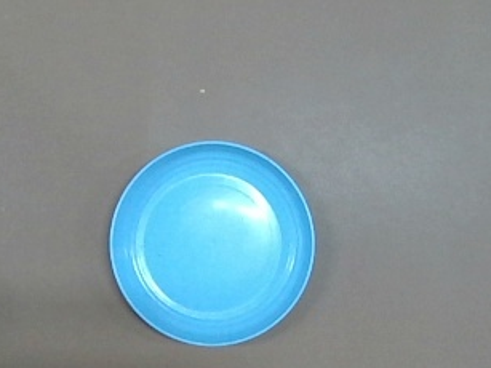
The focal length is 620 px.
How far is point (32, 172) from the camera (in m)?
0.619
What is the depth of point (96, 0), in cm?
61.1
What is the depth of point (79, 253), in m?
0.622
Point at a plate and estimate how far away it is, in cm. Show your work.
Pixel: (213, 231)
Opposite edges: (111, 244), (314, 244)
Size in the image = 314 − 111 = 203 px
Actual size ≈ 19.6 cm
Distance from the camera = focal length × actual size ÷ size in the image = 620 × 19.6 ÷ 203 = 59.9 cm
